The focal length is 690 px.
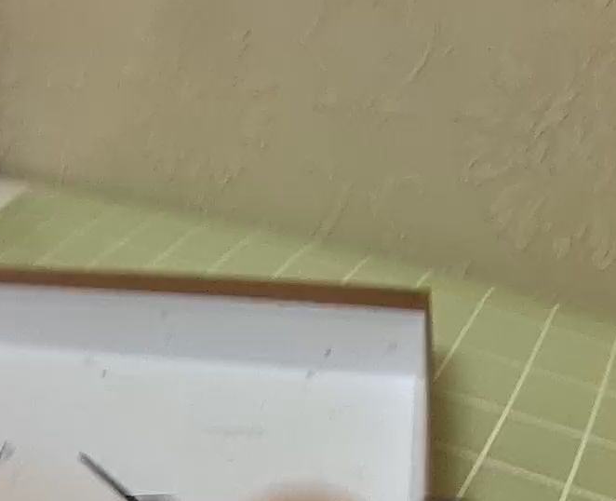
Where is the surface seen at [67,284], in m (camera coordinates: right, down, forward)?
(-0.115, 0.014, 0.319)

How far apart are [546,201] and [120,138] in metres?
0.320

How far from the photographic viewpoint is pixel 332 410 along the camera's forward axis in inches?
11.34

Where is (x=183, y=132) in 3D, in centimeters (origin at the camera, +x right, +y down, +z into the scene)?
(-8.8, -8.5, 49.0)

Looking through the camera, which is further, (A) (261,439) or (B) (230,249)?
(B) (230,249)

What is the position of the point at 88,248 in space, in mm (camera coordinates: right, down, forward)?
(-140, -4, 432)

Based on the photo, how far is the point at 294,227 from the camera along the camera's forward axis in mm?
471

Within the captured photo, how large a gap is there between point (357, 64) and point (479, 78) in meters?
0.074

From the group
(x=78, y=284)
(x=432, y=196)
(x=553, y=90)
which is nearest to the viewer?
(x=78, y=284)

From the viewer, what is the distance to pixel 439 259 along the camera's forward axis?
1.392 feet

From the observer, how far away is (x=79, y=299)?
317mm

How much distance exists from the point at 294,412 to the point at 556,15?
0.242m

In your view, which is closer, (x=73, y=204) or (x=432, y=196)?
(x=432, y=196)

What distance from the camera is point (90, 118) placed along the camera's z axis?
532 mm

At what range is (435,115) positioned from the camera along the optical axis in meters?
0.393

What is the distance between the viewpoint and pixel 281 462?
10.22 inches

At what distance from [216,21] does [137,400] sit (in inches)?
10.34

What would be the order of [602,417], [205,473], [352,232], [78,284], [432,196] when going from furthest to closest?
[352,232] → [432,196] → [78,284] → [602,417] → [205,473]

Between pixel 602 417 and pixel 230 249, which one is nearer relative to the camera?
pixel 602 417

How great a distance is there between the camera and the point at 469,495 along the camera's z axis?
0.244m

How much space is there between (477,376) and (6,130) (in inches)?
19.03

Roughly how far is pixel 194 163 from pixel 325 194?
0.345 feet

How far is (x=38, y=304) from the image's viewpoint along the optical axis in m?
0.322
